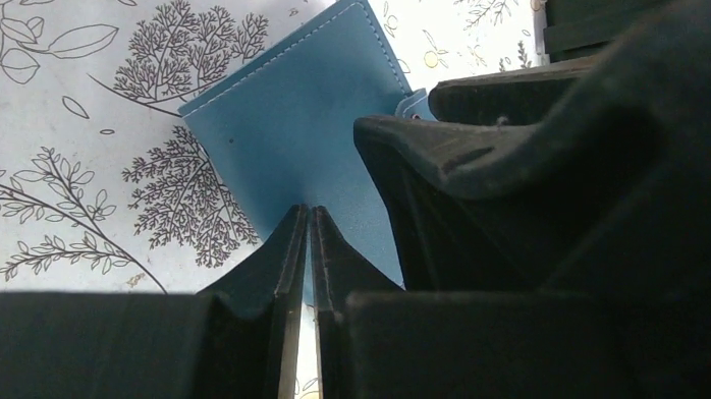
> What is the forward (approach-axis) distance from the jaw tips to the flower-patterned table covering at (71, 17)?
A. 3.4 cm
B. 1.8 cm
A.
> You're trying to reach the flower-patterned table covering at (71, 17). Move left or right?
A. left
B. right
A.
